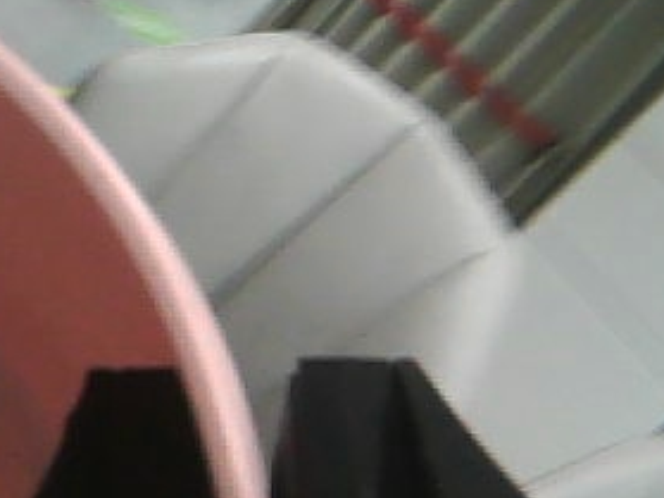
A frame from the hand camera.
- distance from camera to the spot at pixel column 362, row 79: 47 in
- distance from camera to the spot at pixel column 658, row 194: 116 in
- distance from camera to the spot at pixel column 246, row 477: 4 in
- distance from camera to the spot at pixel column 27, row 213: 5 in
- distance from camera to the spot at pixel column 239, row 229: 46 in
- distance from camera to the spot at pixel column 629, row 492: 41 in
